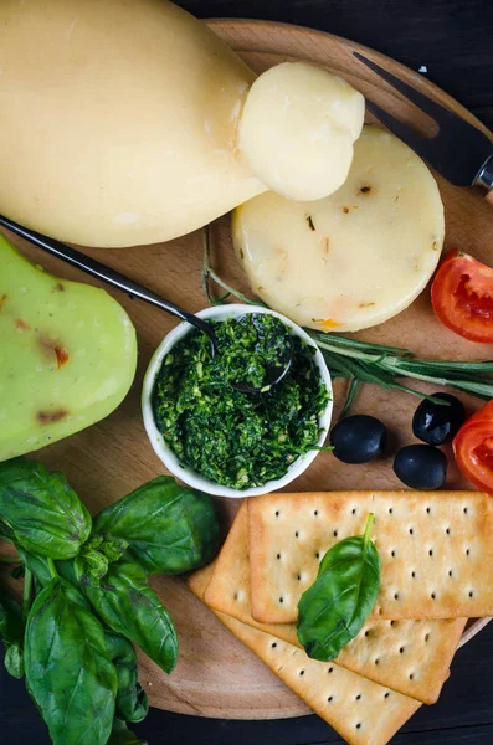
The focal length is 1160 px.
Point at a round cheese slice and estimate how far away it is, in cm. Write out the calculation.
Position in the image: (347, 241)
Edges: (255, 291), (436, 191)
Apparent size = √((436 − 255)² + (291 − 191)²) = 207 px
Actual size ≈ 7.6 cm
Distance = focal length × actual size / apparent size = 1160 × 7.6 / 207 = 42.6 cm
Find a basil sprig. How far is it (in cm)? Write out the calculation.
Position in the image: (339, 596)
Edges: (313, 658), (373, 515)
Apparent size = √((373 − 313)² + (658 − 515)²) = 155 px
Actual size ≈ 5.5 cm
Distance = focal length × actual size / apparent size = 1160 × 5.5 / 155 = 41.2 cm
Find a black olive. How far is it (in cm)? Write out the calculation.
Position in the image: (359, 438)
Edges: (332, 445), (386, 432)
Apparent size = √((386 − 332)² + (445 − 432)²) = 56 px
Actual size ≈ 2.1 cm
Distance = focal length × actual size / apparent size = 1160 × 2.1 / 56 = 43.5 cm
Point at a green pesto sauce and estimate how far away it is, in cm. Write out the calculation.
Position in the image: (235, 414)
Edges: (164, 440), (314, 364)
Apparent size = √((314 − 164)² + (440 − 364)²) = 168 px
Actual size ≈ 6.2 cm
Distance = focal length × actual size / apparent size = 1160 × 6.2 / 168 = 42.8 cm
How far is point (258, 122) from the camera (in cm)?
37.9
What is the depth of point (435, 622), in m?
0.452
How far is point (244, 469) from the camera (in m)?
0.427
